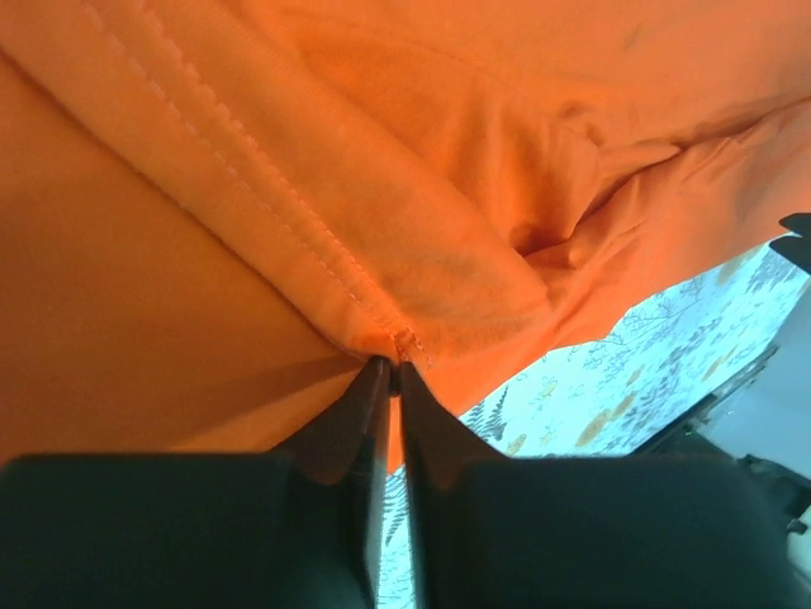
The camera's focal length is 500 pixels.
(1) Depth reading at the orange cloth seen at (257, 190)? Round it.
Solution: about 10 cm
(2) Is the orange cloth seen at (257, 190) left or right of the gripper, and by how much? Round it.
Solution: left by 3 cm
